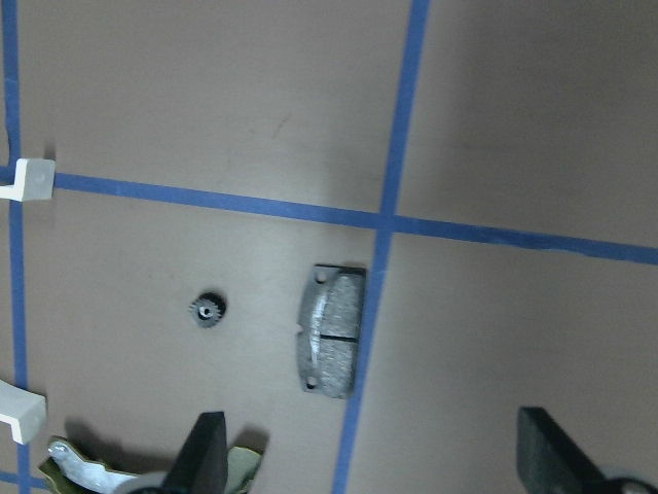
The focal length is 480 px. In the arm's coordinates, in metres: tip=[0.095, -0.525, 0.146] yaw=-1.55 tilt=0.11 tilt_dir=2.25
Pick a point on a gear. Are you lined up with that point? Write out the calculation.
Gear: pixel (209, 308)
Spot straight below the gripper: (373, 297)
Offset right in the image ≈ -0.106 m
Offset up in the image ≈ -0.006 m
Image right, in the arm's axes = (cos(yaw), sin(yaw)) = (cos(-1.55), sin(-1.55)) = (0.021, -1.000)
Image up, in the arm's axes = (-sin(yaw), cos(yaw)) = (1.000, 0.021)
Move = offset right · image right + offset up · image up = -0.106 · (0.021, -1.000) + (-0.006) · (1.000, 0.021) = (-0.008, 0.106) m
New position = tip + move = (0.095, -0.525) + (-0.008, 0.106) = (0.087, -0.419) m
Length of the move = √((-0.008)² + 0.106²) = 0.106 m
Lined up (within 0.02 m)? 0.106 ≥ 0.02, so no
